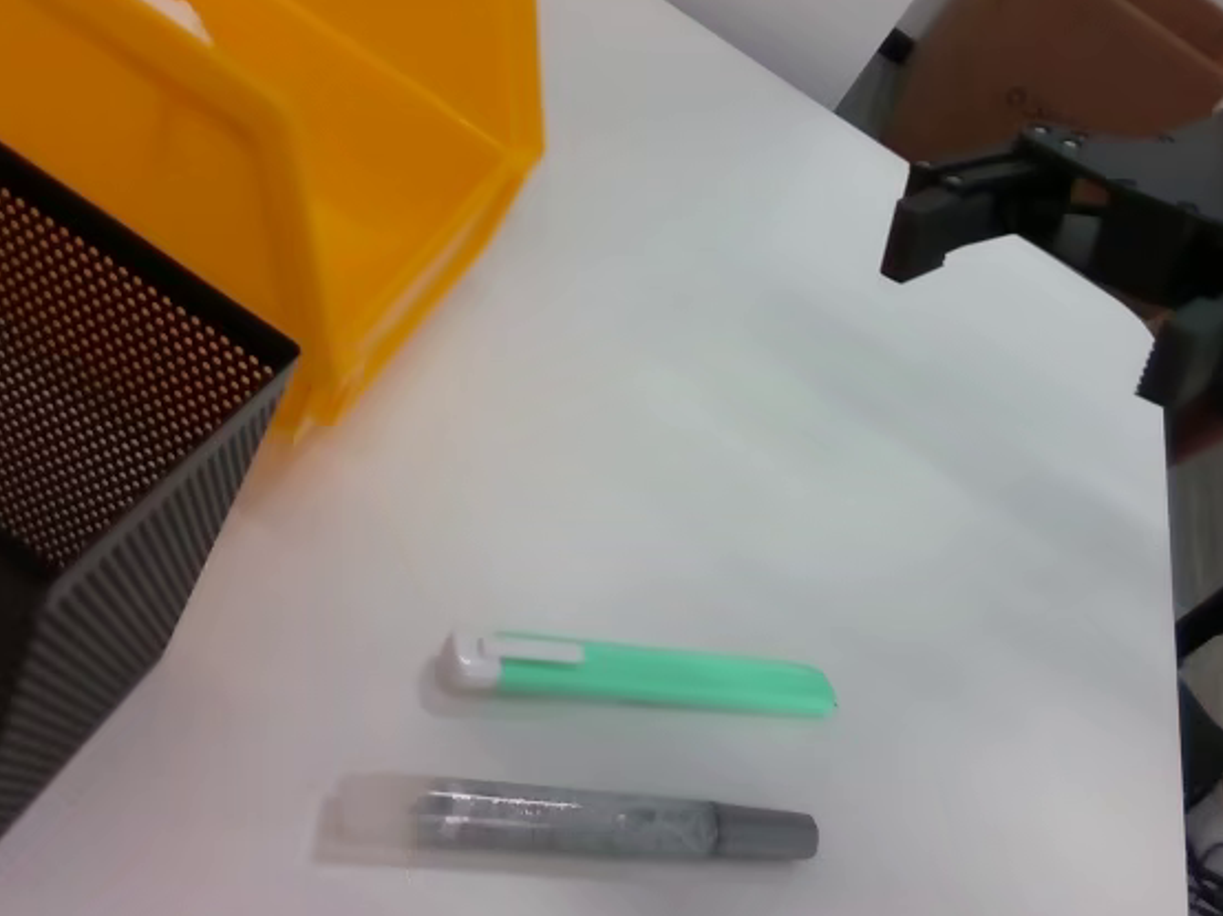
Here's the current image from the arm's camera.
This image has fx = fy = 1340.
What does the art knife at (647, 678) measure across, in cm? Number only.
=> 1.6
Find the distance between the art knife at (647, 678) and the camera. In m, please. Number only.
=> 0.372
